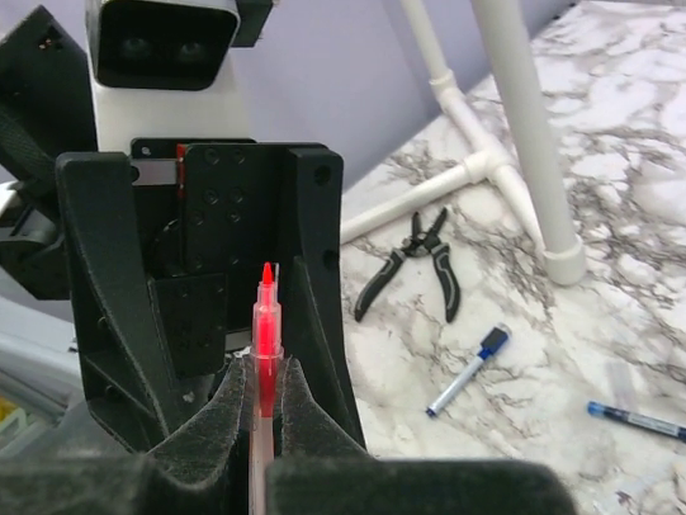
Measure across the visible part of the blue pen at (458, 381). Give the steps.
True size ≈ 10.9 cm
Opposite edges: (429, 415), (506, 327)
Size in pixels = √((506 - 429)² + (415 - 327)²) = 117 px
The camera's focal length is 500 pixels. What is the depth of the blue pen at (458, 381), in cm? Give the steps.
Distance from the camera = focal length × true size / size in pixels = 500 × 10.9 / 117 = 46.6 cm
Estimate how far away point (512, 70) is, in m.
0.313
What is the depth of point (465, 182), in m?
0.596
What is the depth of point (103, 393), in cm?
19.5
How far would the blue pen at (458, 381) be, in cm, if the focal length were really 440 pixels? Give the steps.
Distance from the camera = focal length × true size / size in pixels = 440 × 10.9 / 117 = 41.0 cm
